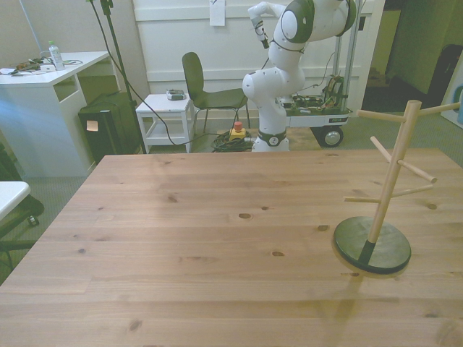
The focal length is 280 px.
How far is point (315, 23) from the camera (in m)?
0.73
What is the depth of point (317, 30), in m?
0.74
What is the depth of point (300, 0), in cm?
70.7
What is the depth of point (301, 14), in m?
0.71
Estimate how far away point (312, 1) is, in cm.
69.3
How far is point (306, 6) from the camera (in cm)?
70.1
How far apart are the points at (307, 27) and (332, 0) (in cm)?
7.9
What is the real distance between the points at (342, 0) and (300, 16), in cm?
10.8
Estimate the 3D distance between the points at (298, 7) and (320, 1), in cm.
5.6
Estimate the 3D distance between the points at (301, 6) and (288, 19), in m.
0.04
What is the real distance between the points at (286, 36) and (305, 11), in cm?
8.3
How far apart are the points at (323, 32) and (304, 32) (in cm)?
6.4
